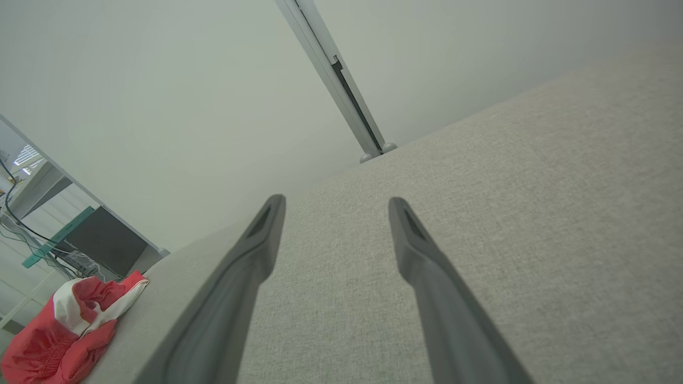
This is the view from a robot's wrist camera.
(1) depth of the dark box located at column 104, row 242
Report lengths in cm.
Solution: 171.5
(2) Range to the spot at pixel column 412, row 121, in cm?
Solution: 65.3
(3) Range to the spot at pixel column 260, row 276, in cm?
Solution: 8.1
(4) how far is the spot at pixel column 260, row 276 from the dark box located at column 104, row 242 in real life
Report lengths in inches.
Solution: 89.9
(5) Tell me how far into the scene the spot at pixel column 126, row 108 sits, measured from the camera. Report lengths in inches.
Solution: 27.7
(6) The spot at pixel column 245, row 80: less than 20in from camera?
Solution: Nope.
